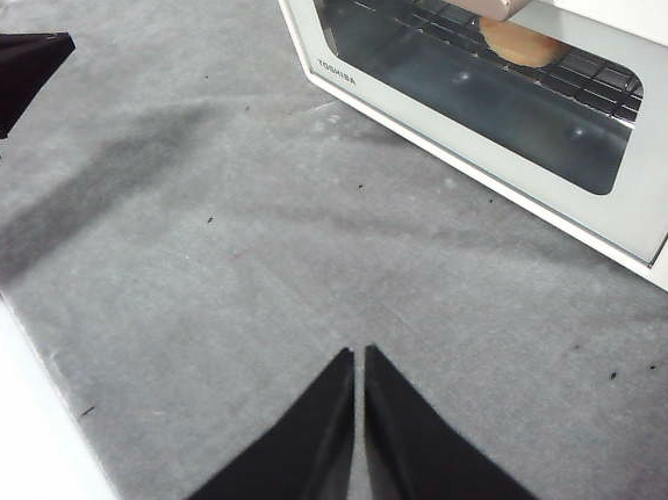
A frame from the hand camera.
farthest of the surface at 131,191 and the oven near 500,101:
surface at 131,191
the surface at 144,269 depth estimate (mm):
410
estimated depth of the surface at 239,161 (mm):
444
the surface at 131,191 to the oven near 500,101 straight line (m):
0.310
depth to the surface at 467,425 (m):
0.300
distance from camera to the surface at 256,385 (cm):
34.2
